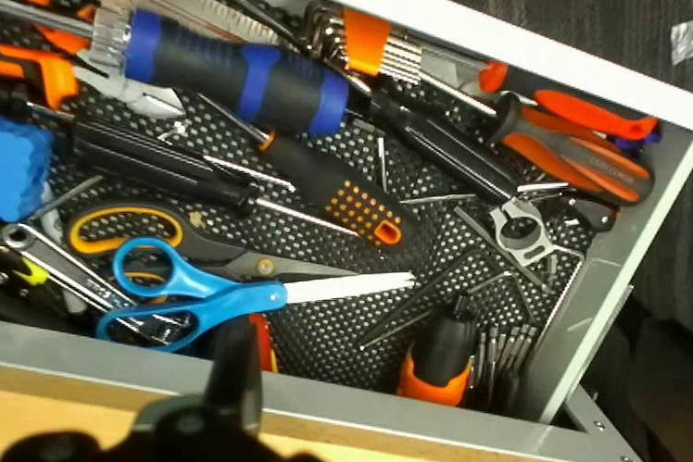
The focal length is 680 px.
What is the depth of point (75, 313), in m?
0.460
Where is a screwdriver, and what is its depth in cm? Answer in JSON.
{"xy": [333, 185], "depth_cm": 45.0}
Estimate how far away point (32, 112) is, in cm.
40.8
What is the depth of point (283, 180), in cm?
45.1
